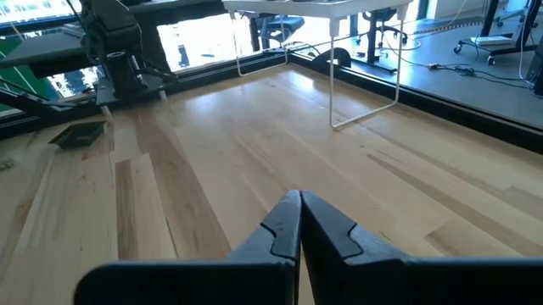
Range to the spot at (26, 66) (meters)? Round it. Tell me briefly.

I'd say 0.82 metres.

How far from the camera would you say the spot at (501, 96) is (meters)? Round it. Tell me briefly.

Around 2.21 metres.

distance from camera to the spot at (8, 177) (meters)? Round it. Tell me briefly.

Roughly 0.36 metres from the viewpoint.

Can you tell if the spot at (384, 125) is more than 0.79 metres away from the camera? Reply YES or NO.

NO

Estimate depth: the spot at (95, 54). Report lengths in meters. Round it. Tell me briefly.

Looks like 0.49 metres.

